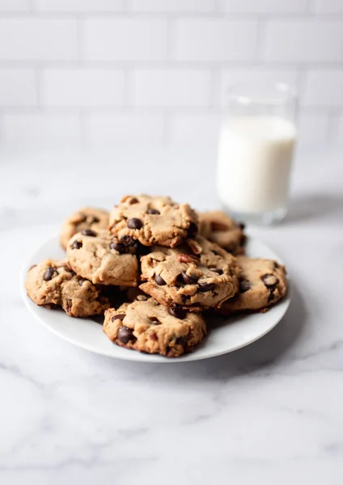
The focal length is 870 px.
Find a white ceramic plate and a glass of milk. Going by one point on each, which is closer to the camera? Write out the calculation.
White ceramic plate: pixel (208, 348), depth ≈ 60.8 cm
Glass of milk: pixel (257, 152), depth ≈ 81.6 cm
Comparison: 60.8 < 81.6
Closer: white ceramic plate
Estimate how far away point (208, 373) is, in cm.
63.3
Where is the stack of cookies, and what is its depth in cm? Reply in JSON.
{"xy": [154, 272], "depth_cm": 63.2}
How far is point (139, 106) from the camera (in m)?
1.016
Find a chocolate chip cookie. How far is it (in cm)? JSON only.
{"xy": [154, 328], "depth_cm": 60.0}
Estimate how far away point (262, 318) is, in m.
0.646
